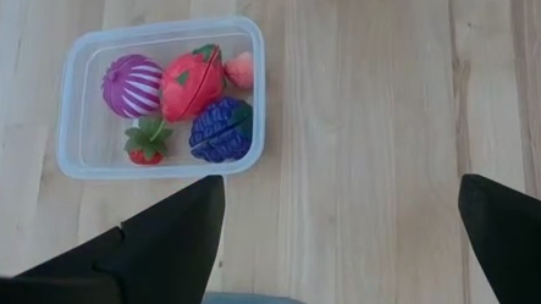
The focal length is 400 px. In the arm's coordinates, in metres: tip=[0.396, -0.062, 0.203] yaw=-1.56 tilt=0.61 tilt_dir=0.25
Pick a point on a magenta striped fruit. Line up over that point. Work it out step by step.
Magenta striped fruit: at (132, 86)
Where the gripper would land: (368, 213)
Offset right in the image ≈ -0.187 m
Offset up in the image ≈ 0.103 m
Image right, in the arm's axes = (cos(yaw), sin(yaw)) = (cos(-1.56), sin(-1.56)) = (0.011, -1.000)
Image up, in the arm's axes = (-sin(yaw), cos(yaw)) = (1.000, 0.011)
Move = offset right × image right + offset up × image up = -0.187 × (0.011, -1.000) + 0.103 × (1.000, 0.011) = (0.101, 0.188) m
Target = tip + move = (0.396, -0.062) + (0.101, 0.188) = (0.497, 0.126) m
Length of the move = √(0.101² + 0.188²) = 0.213 m
Lined up already (within 0.02 m)? 0.213 ≥ 0.02, so no
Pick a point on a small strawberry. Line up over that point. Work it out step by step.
Small strawberry: at (145, 142)
Where the gripper would land: (368, 213)
Offset right in the image ≈ -0.177 m
Offset up in the image ≈ 0.058 m
Image right, in the arm's axes = (cos(yaw), sin(yaw)) = (cos(-1.56), sin(-1.56)) = (0.011, -1.000)
Image up, in the arm's axes = (-sin(yaw), cos(yaw)) = (1.000, 0.011)
Move = offset right × image right + offset up × image up = -0.177 × (0.011, -1.000) + 0.058 × (1.000, 0.011) = (0.056, 0.178) m
Target = tip + move = (0.396, -0.062) + (0.056, 0.178) = (0.452, 0.116) m
Length of the move = √(0.056² + 0.178²) = 0.187 m
Lined up already (within 0.02 m)? 0.187 ≥ 0.02, so no
